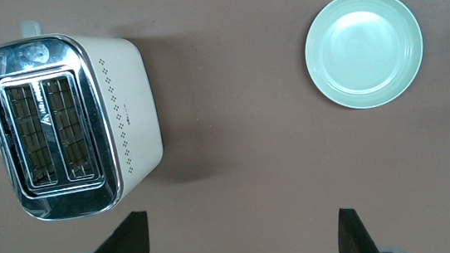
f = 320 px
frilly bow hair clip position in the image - not found
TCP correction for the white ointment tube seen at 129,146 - not in the image
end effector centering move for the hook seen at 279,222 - not visible
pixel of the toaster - 71,121
